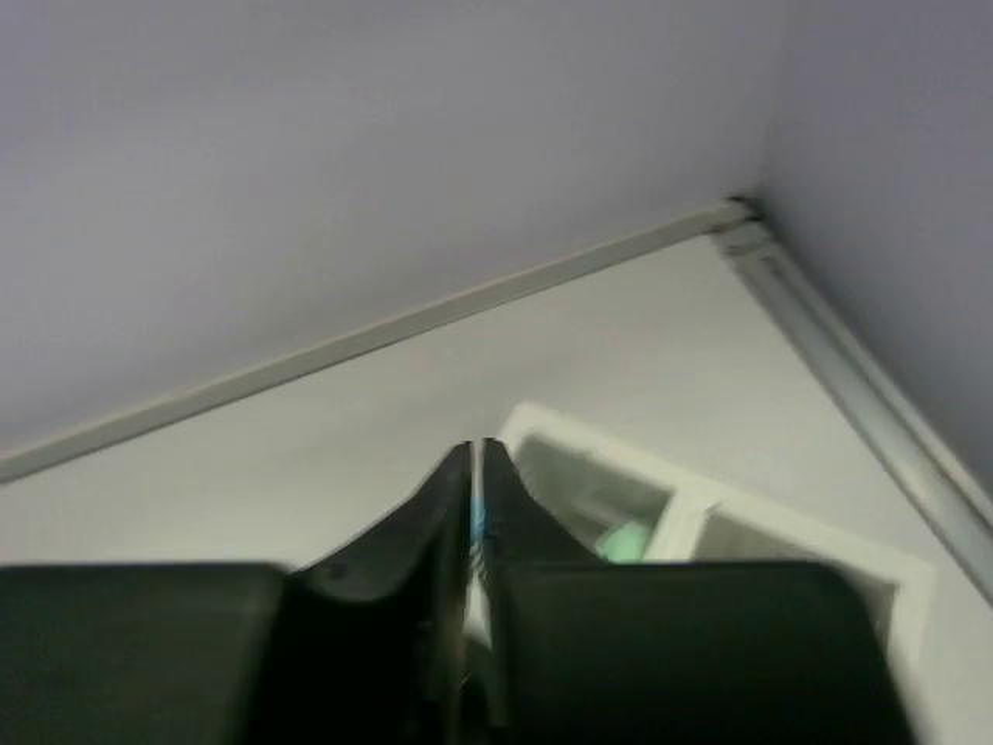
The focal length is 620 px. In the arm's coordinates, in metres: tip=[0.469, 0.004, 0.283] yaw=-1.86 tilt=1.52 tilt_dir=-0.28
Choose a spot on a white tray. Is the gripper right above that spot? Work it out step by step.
White tray: at (685, 497)
Where the gripper would land: (572, 671)
Offset right in the image ≈ 0.063 m
Offset up in the image ≈ 0.041 m
Image right, in the arm's axes = (cos(yaw), sin(yaw)) = (cos(-1.86), sin(-1.86)) = (-0.285, -0.958)
Image up, in the arm's axes = (-sin(yaw), cos(yaw)) = (0.958, -0.285)
Move = offset right · image right + offset up · image up = 0.063 · (-0.285, -0.958) + 0.041 · (0.958, -0.285) = (0.021, -0.072) m
Goal = tip + move = (0.469, 0.004) + (0.021, -0.072) = (0.490, -0.068) m
Distance to move = √(0.021² + (-0.072)²) = 0.075 m
Lined up (within 0.02 m)? 0.075 ≥ 0.02, so no
